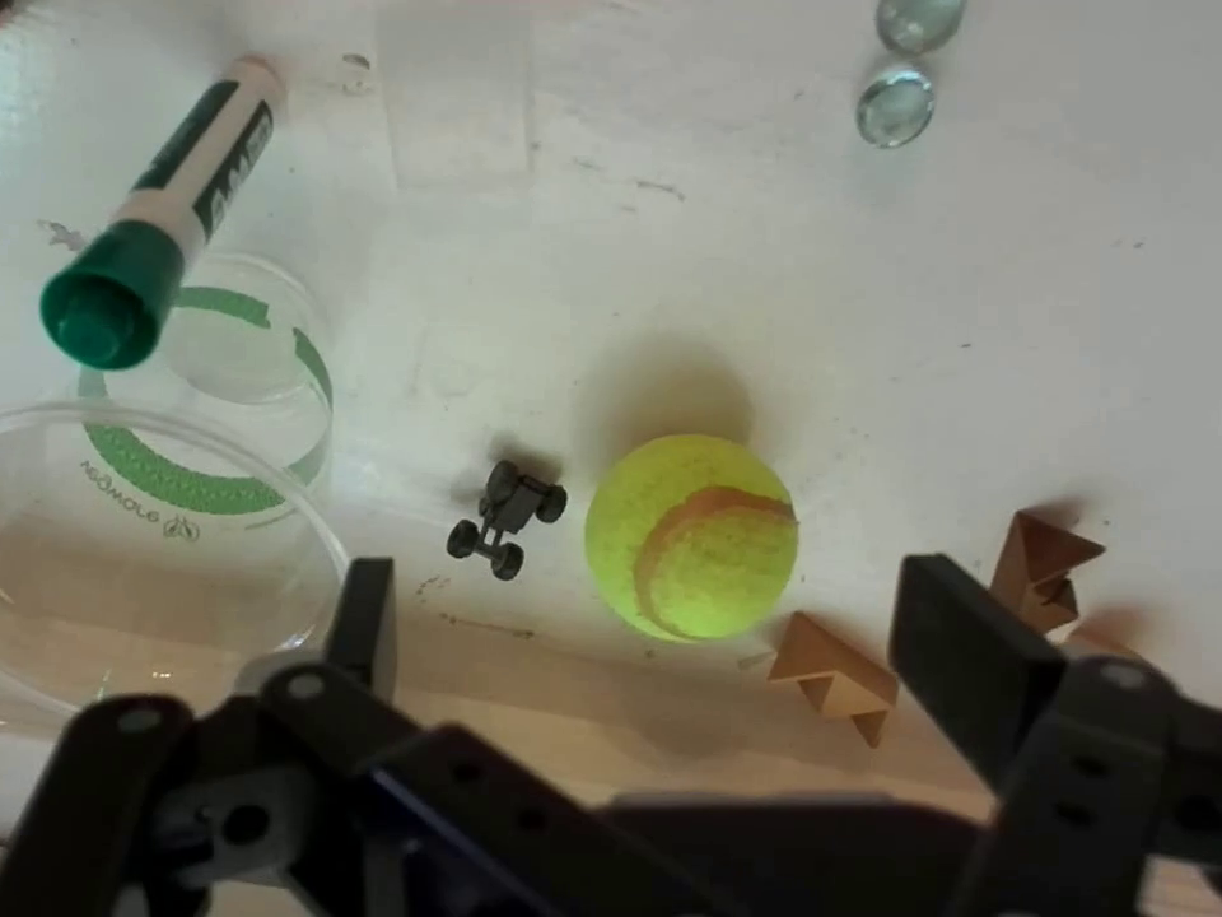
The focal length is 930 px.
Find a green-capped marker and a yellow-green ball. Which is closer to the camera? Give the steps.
Green-capped marker: pixel (108, 297), depth ~ 14.3 cm
Yellow-green ball: pixel (691, 520), depth ~ 25.6 cm
Comparison: 14.3 < 25.6
Answer: green-capped marker
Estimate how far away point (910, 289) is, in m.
0.267
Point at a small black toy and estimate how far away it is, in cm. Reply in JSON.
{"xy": [522, 498], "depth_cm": 30.1}
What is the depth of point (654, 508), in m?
0.261
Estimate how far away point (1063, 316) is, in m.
0.272
